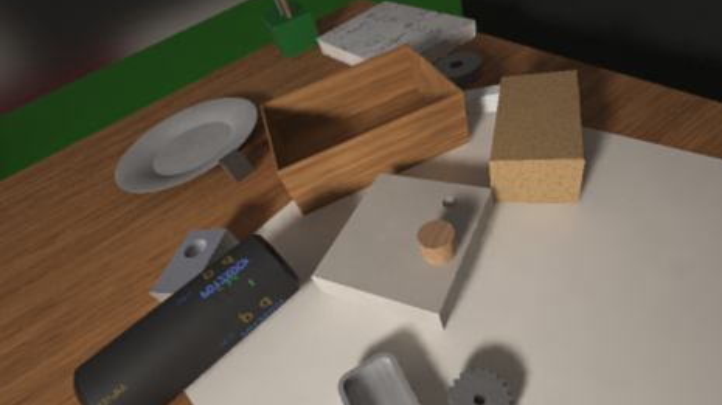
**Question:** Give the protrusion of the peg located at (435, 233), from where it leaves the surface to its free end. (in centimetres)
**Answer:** 1.7

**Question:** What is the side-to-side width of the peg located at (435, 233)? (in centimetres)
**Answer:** 2.4

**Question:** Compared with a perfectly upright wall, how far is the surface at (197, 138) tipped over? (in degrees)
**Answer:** 90

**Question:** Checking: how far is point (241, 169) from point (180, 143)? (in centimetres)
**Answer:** 14.7

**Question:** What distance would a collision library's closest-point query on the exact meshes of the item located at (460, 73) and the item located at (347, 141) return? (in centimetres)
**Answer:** 1.8

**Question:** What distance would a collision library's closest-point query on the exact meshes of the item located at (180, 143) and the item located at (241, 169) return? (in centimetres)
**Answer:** 0.8

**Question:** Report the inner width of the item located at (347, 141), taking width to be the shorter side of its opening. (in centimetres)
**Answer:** 12.3

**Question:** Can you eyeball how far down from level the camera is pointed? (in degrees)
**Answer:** 41

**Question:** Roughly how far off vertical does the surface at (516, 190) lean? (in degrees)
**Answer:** 0

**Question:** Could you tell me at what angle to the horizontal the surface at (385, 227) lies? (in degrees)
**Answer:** 0

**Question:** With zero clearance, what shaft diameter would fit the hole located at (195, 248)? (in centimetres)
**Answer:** 1.9

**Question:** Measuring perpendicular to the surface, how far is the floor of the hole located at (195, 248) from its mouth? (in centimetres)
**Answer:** 0.6

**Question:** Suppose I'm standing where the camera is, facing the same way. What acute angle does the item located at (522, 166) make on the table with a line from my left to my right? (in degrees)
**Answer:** 72

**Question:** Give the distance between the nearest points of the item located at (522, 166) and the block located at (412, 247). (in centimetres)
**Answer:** 0.5

